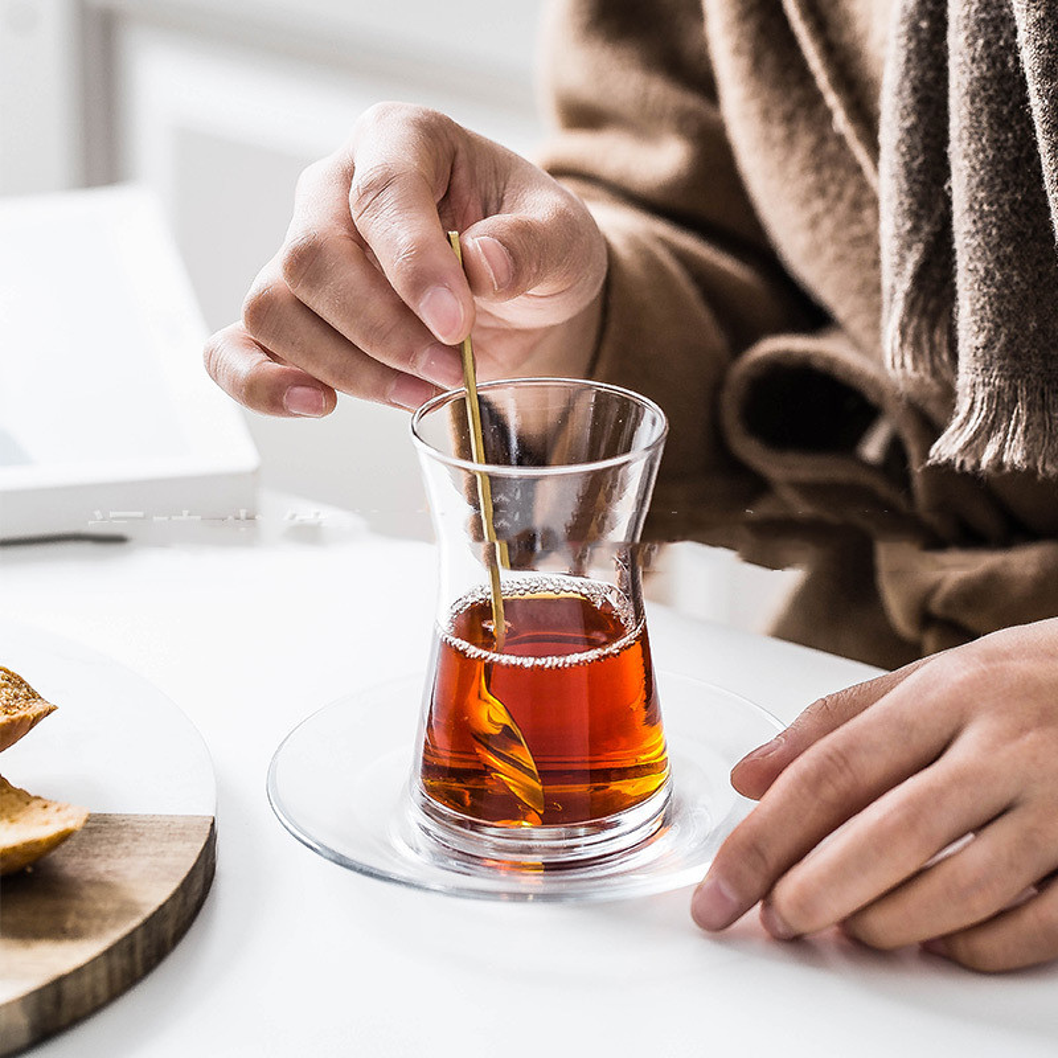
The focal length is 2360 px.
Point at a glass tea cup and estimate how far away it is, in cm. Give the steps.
Position in the image: (538, 628)
Opposite edges: (538, 866), (542, 378)
Span in the image = √((542 − 538)² + (866 − 378)²) = 488 px
Actual span ≈ 11.4 cm
Distance = focal length × actual span / span in the image = 2360 × 11.4 / 488 = 55.1 cm
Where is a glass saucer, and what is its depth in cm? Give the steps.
Position in the image: (390, 847)
Opposite edges: (271, 799), (751, 803)
Span in the image = √((751 − 271)² + (803 − 799)²) = 480 px
Actual span ≈ 11.6 cm
Distance = focal length × actual span / span in the image = 2360 × 11.6 / 480 = 57.0 cm
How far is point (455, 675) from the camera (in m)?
0.553
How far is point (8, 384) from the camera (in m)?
0.819
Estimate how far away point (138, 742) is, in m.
0.579
